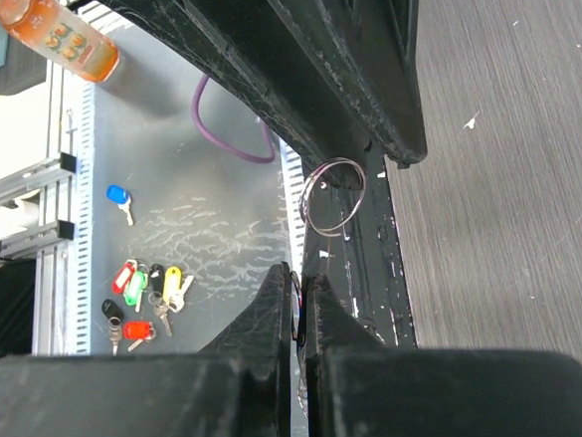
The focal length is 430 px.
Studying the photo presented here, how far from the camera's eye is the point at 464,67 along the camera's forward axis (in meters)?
0.473

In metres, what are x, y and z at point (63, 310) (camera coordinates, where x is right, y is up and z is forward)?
(-0.347, -0.140, 0.669)

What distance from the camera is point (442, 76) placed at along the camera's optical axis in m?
0.482

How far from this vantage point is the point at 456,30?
487mm

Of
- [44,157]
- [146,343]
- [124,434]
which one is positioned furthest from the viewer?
[44,157]

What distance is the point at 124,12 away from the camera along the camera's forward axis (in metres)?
0.118

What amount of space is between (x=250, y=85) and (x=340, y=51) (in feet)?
0.095

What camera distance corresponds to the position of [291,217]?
52.7 cm

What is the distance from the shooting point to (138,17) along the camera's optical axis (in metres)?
0.117

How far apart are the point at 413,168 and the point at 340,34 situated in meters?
0.395

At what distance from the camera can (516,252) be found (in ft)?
1.343

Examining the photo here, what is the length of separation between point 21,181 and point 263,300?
30.89 inches

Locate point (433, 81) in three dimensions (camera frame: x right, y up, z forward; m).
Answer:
(0.163, 0.157, 0.485)

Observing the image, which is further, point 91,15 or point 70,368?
point 91,15

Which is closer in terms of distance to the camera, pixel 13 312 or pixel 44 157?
pixel 44 157

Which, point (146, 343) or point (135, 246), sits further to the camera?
point (135, 246)

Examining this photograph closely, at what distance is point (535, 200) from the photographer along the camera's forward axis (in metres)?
0.412

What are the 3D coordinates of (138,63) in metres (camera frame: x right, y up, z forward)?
(-0.246, 0.252, 0.714)

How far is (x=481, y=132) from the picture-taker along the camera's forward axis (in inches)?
17.69

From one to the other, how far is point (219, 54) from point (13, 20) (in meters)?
0.660

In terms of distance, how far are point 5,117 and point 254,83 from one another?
5.584ft

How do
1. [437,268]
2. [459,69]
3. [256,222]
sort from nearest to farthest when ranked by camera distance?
[437,268], [459,69], [256,222]

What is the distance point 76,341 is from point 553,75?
0.705 m
